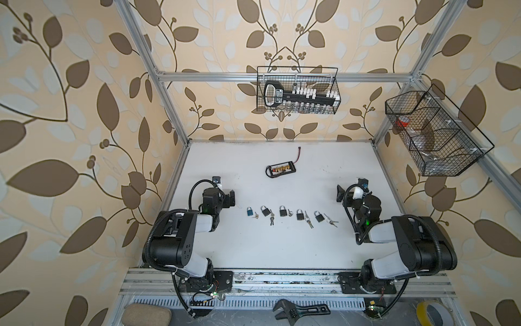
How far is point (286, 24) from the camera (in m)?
0.79
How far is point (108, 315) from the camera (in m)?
0.69
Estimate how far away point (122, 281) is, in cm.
75.9
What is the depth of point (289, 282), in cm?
76.2
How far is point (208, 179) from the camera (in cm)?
84.4
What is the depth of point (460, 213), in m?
0.72
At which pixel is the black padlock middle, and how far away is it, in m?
(300, 216), 0.921 m
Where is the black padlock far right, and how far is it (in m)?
(319, 217), 0.919 m
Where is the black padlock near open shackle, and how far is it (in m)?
(283, 212), 0.935 m
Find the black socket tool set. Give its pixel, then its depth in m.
(275, 95), 0.864 m
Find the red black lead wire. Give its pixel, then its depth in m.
(299, 147), 1.194 m
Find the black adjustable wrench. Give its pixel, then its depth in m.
(291, 313), 0.682 m
